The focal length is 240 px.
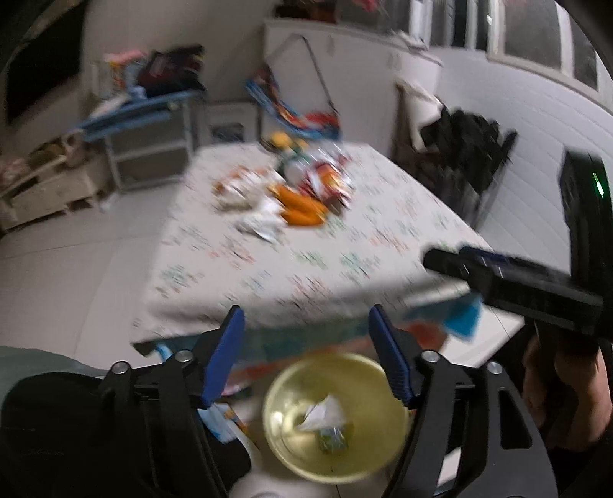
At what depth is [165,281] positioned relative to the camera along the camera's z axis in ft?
0.715

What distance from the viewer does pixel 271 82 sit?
1044 mm

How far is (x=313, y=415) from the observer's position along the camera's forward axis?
0.426 meters

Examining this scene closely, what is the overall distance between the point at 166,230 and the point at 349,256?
244 millimetres

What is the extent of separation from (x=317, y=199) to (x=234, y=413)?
1.495 feet

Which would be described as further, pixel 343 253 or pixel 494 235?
pixel 494 235

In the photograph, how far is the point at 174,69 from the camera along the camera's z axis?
0.737 m

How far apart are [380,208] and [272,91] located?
3.627 feet

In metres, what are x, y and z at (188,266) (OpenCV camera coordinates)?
(-0.129, 0.020, 0.239)

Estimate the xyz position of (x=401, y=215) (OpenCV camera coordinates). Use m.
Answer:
(0.156, -0.053, 0.356)

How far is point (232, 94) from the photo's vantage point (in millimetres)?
1229

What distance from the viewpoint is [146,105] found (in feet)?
2.530

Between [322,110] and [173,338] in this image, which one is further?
[322,110]

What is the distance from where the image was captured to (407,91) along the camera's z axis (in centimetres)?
117.9

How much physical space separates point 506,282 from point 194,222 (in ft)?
1.122

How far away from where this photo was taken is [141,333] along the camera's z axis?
0.636ft

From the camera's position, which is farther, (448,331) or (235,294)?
(448,331)

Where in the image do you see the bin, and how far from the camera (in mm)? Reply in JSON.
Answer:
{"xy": [287, 441], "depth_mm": 384}
